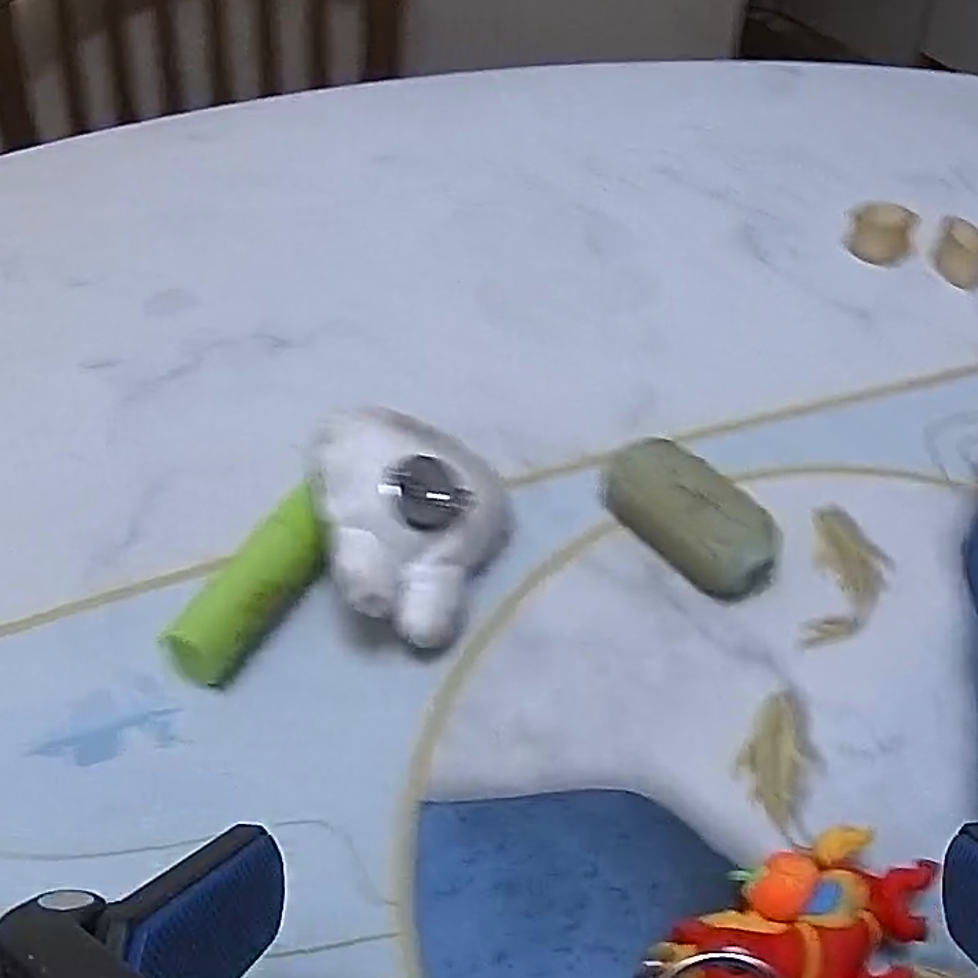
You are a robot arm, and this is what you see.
Prompt: Is the green tube's pixel column index in the image lower than the white plush toy's?
Response: Yes.

Prompt: Which way, left or right, would the white plush toy travel in the picture if someone kicked it straight away from the green tube?
Response: Right.

